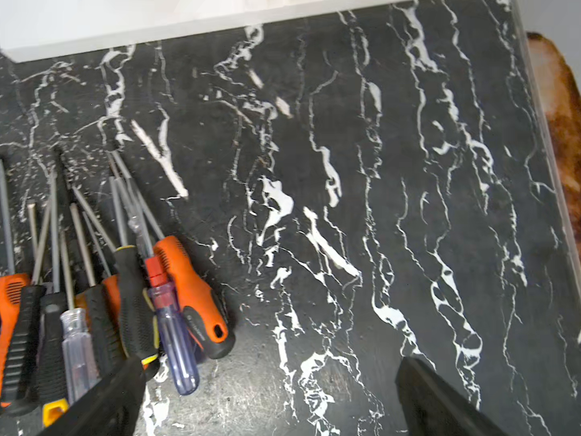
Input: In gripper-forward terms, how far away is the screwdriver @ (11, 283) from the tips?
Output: In the pointing direction, the distance still to close between the jaws and the screwdriver @ (11, 283) is 110 millimetres.
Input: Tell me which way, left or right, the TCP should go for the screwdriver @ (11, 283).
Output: To line up with the screwdriver @ (11, 283), the gripper must shift left.
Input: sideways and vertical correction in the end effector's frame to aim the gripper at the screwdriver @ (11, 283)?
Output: To center the screwdriver @ (11, 283) on the tool axis, the gripper moves 214 millimetres left and 53 millimetres down.
